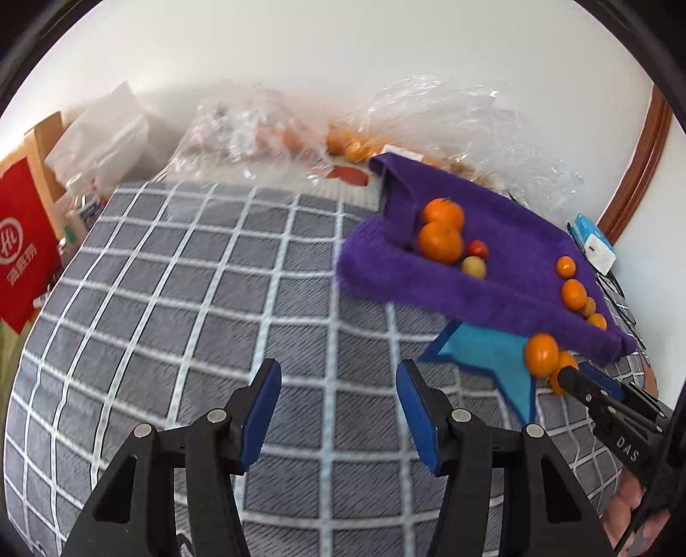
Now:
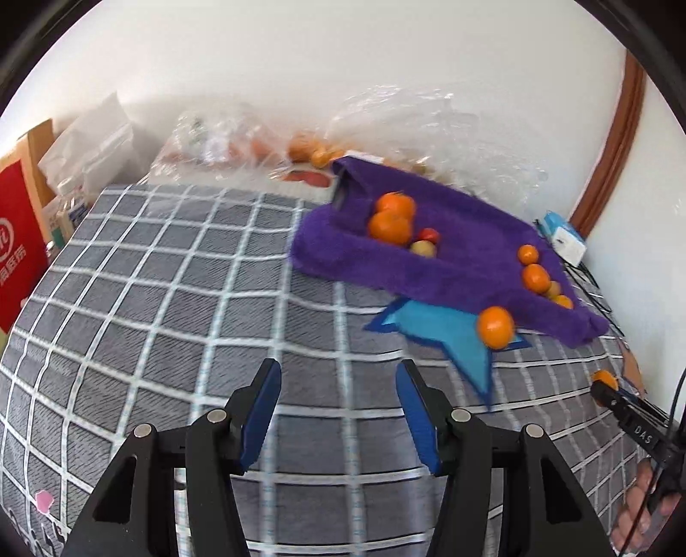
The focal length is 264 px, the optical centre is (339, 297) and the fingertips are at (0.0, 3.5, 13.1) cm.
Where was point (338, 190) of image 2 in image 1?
[382, 194]
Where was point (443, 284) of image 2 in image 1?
[496, 309]
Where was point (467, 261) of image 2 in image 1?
[512, 278]
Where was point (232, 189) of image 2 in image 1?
[263, 188]
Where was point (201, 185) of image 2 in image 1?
[228, 183]
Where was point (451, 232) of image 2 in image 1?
[495, 243]
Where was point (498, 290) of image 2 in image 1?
[543, 314]
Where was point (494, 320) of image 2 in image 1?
[542, 350]
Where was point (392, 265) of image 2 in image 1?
[448, 289]
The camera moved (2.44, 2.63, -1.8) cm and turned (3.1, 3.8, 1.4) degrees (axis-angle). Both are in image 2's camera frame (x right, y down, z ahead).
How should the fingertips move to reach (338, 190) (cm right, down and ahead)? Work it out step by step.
Same point in image 1: (382, 194)
Lens distortion: too large to triangulate
Estimated depth ≈ 26.6 cm
Right of the camera ≈ -0.1 cm
Down from the camera ≈ -11.5 cm
Offset = (right, down, depth) - fingertips = (-0.1, -11.5, 26.6) - (0.0, 3.5, 13.1) = (-0.1, -15.0, 13.5) cm
Would closing now pinch that exact spot? no
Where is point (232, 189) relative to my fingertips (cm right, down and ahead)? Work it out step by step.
Same point in image 1: (263, 188)
Lens distortion: too large to triangulate
Estimated depth ≈ 25.2 cm
Right of the camera ≈ -11.6 cm
Down from the camera ≈ -11.8 cm
Offset = (right, down, depth) - fingertips = (-11.6, -11.8, 25.2) - (0.0, 3.5, 13.1) = (-11.6, -15.3, 12.1) cm
Would closing now pinch that exact spot? no
